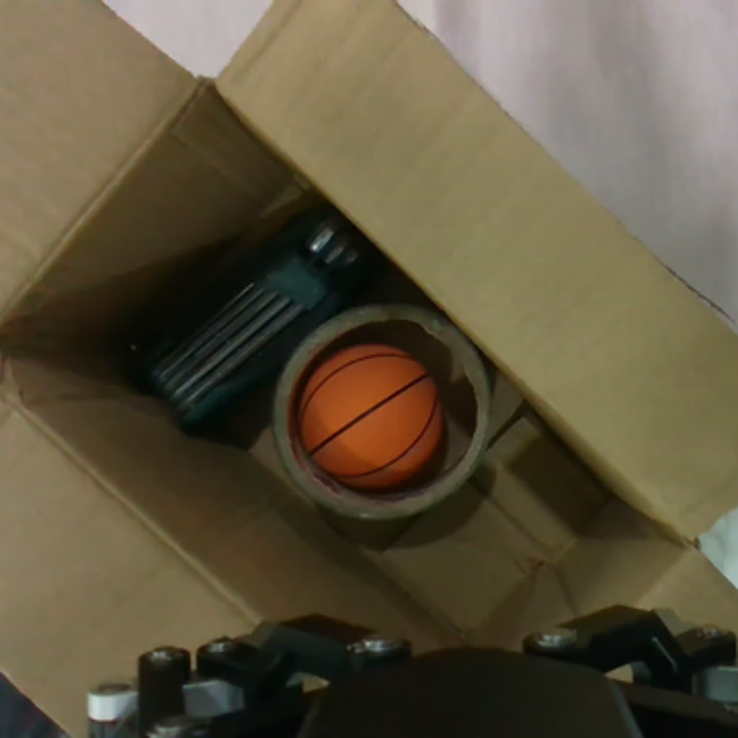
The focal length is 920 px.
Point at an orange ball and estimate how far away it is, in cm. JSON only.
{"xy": [370, 406], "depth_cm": 36.1}
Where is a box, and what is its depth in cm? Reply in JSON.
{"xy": [97, 536], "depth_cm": 27.2}
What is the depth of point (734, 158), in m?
0.424
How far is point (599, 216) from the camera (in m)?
0.260
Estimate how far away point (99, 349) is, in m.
0.367
